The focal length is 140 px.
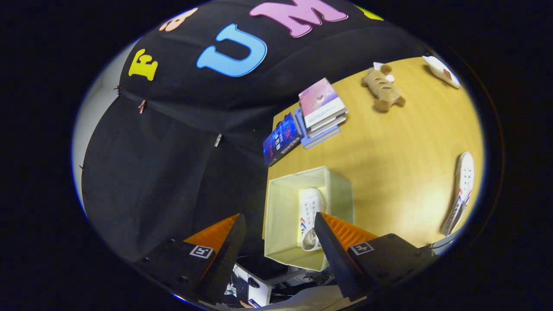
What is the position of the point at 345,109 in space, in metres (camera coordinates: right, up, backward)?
(0.212, 0.194, -0.403)

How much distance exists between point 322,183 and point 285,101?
27.14 inches

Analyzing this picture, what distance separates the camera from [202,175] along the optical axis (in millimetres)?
894

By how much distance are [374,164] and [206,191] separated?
3.220 feet

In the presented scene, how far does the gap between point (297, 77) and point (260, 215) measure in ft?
3.68

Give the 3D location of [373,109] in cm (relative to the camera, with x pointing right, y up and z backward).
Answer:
(33.8, 21.5, -40.7)

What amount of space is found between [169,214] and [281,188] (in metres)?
0.82

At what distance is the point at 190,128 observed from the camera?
0.91 meters

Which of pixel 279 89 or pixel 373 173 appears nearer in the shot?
pixel 373 173

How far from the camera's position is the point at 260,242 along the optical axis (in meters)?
0.94

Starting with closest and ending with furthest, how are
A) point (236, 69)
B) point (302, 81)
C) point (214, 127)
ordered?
point (236, 69)
point (302, 81)
point (214, 127)

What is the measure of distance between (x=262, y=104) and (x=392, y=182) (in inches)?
34.69

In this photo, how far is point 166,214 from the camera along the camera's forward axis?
633 millimetres

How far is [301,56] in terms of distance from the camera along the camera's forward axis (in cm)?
50.1

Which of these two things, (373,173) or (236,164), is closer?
(373,173)

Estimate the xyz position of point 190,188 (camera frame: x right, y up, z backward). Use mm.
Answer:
(-612, -218, -810)

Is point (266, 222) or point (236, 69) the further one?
point (236, 69)

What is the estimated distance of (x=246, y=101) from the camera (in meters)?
0.85

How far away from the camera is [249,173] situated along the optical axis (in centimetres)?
112.0

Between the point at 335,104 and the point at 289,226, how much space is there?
49.9cm

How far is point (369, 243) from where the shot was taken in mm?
63

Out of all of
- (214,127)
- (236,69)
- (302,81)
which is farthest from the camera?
(214,127)

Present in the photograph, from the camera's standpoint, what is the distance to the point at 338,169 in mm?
458
